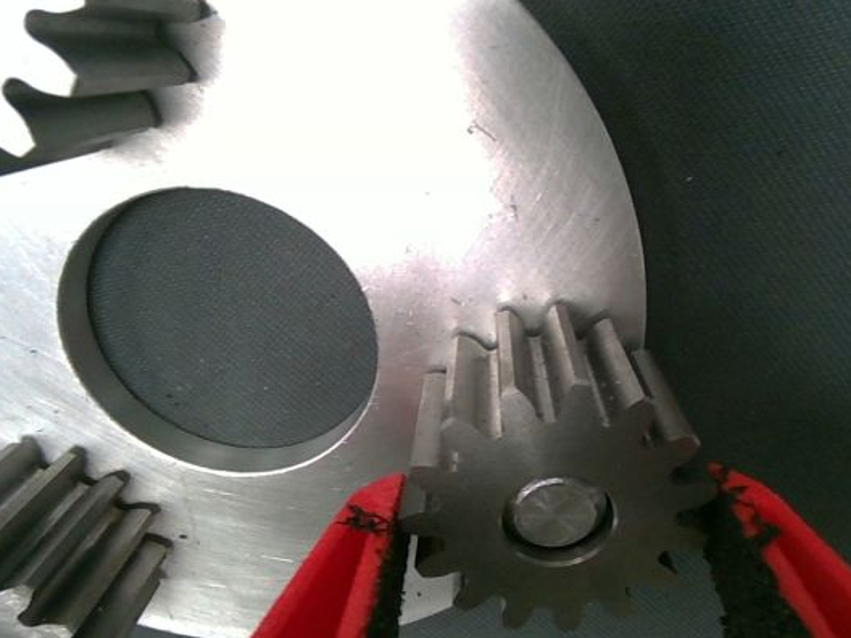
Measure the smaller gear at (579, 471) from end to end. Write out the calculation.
Physical size: about 4.0 cm
Edges: (416, 447), (712, 492)
Size in the image = sqrt((712 - 416)^2 + (492 - 447)^2) = 299 px
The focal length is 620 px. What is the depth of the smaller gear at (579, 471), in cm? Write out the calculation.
Distance = focal length * physical size / size in the image = 620 * 4.0 / 299 = 8.3 cm
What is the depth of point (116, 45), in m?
0.072
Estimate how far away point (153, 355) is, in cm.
10.9
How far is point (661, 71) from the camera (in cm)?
9.4
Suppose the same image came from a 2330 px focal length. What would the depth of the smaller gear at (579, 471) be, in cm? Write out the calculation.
Distance = focal length * physical size / size in the image = 2330 * 4.0 / 299 = 31.2 cm
